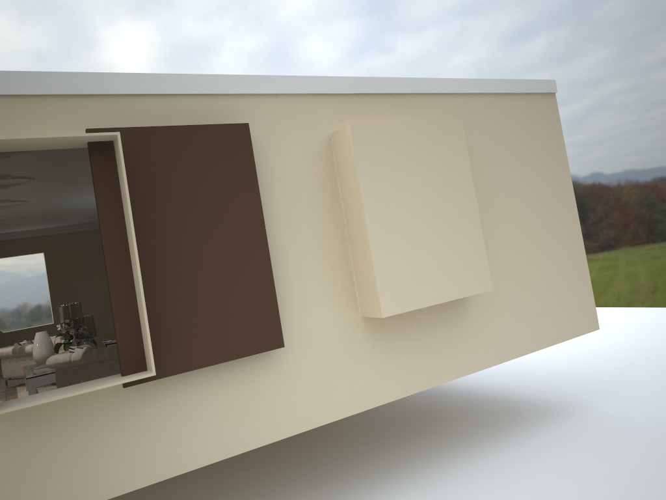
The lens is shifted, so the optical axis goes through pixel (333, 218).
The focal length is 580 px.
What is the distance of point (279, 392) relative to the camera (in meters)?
3.78

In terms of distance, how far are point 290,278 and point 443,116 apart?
6.39 ft

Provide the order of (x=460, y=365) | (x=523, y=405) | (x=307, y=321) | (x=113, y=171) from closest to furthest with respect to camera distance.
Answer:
(x=113, y=171)
(x=307, y=321)
(x=460, y=365)
(x=523, y=405)

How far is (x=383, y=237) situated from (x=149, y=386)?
5.83 ft

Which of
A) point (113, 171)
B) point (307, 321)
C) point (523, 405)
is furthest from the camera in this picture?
point (523, 405)

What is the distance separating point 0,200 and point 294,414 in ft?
17.2

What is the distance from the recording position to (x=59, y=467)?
311cm

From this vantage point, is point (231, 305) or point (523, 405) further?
point (523, 405)

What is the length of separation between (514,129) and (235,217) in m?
2.85

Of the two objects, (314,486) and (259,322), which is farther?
(314,486)

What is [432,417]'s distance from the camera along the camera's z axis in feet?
19.5

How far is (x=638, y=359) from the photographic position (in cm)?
683

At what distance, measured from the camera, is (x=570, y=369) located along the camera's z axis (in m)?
6.87

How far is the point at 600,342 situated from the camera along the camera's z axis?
7942 mm

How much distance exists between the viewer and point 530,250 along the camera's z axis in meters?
5.11

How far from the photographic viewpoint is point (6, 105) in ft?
10.5

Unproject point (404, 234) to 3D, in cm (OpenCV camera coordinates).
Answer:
(51, 11, 410)

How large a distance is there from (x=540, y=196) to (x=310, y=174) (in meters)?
2.37

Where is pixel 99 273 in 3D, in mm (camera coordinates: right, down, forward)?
(-4541, 1064, 11217)

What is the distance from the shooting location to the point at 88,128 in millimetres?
3277

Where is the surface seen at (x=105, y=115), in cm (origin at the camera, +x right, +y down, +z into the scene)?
(-137, -62, 346)

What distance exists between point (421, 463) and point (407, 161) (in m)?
2.54
